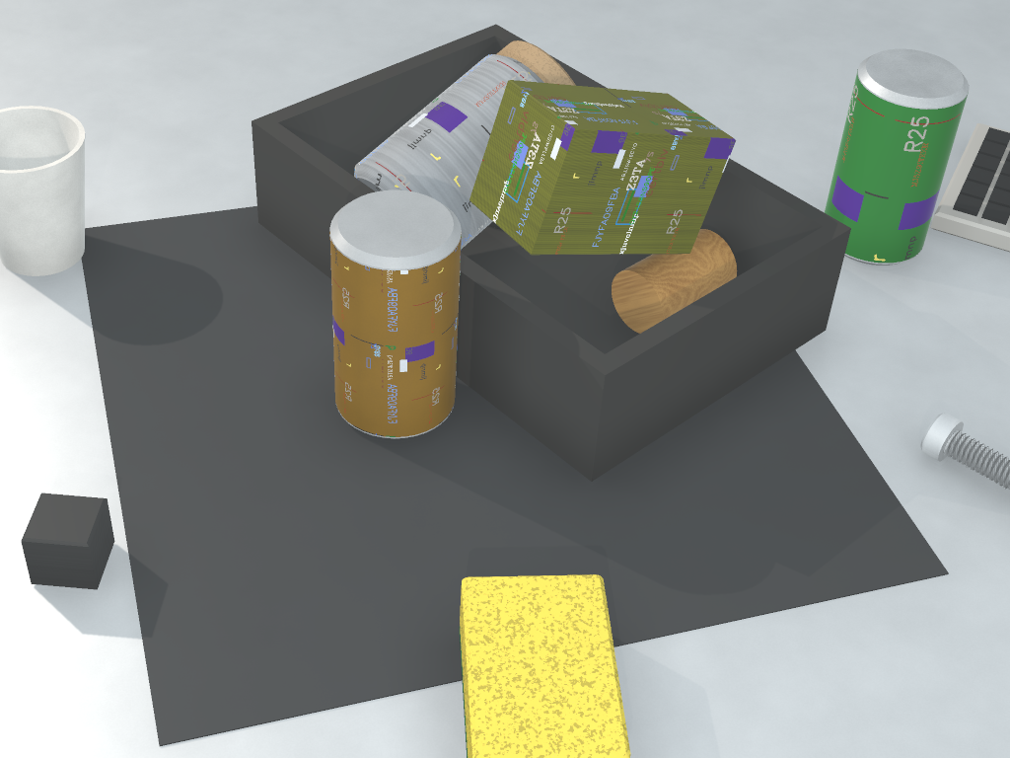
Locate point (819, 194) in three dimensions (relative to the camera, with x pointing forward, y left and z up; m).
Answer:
(1.006, -0.212, 0.124)

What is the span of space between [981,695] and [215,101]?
0.66 metres

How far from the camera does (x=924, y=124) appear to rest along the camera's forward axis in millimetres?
876

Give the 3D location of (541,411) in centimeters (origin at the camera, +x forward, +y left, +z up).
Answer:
(79.6, -2.0, -1.7)

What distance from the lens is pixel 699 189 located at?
0.85 meters

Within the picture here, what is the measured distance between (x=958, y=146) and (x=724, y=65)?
0.19 m

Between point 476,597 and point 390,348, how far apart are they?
5.84 inches

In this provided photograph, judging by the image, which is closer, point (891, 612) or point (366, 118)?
point (891, 612)

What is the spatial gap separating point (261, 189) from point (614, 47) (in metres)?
0.35

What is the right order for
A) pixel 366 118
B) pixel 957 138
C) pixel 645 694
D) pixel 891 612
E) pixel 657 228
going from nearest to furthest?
pixel 645 694 → pixel 891 612 → pixel 657 228 → pixel 366 118 → pixel 957 138

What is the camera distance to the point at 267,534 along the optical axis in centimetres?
74.9

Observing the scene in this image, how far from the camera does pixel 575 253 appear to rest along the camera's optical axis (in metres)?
0.82

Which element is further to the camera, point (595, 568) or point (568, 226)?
point (568, 226)

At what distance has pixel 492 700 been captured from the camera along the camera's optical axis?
24.97 inches

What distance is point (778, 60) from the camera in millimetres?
1142

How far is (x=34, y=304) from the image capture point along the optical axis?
87.7 centimetres

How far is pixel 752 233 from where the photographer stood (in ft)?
2.92
